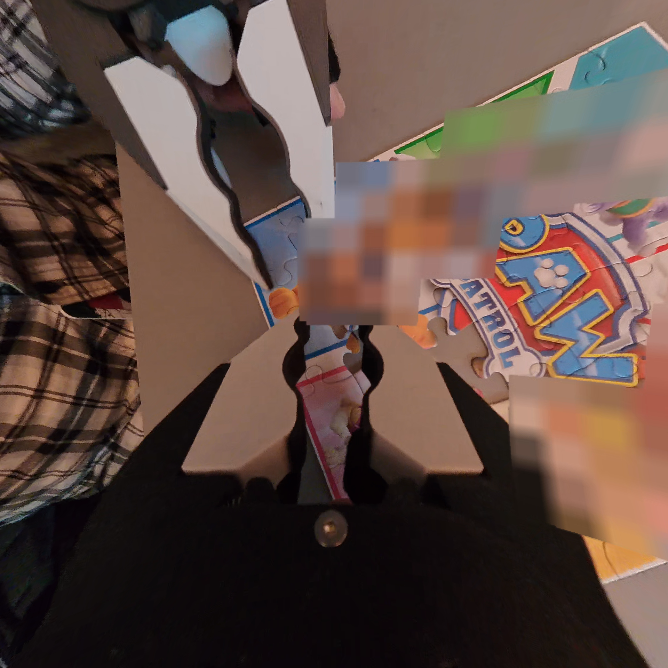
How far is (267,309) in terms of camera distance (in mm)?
167

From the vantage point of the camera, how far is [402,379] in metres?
0.088

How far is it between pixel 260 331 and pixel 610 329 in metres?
0.177

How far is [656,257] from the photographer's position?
0.445ft

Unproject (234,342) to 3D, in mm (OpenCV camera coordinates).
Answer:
(-59, 5, 167)

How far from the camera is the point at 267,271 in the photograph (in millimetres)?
160

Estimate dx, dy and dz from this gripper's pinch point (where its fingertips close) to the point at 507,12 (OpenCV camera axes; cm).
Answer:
(10.9, -18.9, 2.5)

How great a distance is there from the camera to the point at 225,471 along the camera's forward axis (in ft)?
0.204

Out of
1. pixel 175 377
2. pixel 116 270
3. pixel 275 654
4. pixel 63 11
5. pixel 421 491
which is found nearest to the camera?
pixel 275 654

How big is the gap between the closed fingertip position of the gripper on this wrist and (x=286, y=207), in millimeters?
77

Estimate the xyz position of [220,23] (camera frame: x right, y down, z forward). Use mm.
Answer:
(-46, -127, 115)

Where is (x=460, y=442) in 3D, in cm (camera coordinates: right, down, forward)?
(3.1, 2.7, 6.9)

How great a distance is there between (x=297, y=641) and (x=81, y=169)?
18.48 inches

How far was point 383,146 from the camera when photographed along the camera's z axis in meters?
0.174

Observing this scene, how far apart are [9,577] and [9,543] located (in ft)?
0.131

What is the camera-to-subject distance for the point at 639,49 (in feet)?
0.516

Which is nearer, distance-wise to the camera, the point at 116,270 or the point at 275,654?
the point at 275,654

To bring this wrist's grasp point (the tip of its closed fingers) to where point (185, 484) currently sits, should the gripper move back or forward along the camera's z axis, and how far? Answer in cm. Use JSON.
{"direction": "back", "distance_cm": 9.3}

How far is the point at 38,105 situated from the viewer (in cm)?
24.2

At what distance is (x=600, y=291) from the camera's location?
5.39 inches

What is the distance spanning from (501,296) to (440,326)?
3.4 cm

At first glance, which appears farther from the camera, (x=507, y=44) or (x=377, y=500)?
(x=507, y=44)

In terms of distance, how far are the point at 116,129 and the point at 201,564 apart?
0.492 feet

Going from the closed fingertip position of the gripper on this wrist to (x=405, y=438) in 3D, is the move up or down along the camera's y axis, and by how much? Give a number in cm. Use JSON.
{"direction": "down", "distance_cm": 4.1}

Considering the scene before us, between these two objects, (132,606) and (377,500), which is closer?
(132,606)

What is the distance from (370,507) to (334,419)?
0.096m

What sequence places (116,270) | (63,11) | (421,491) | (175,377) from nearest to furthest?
(421,491) < (63,11) < (175,377) < (116,270)
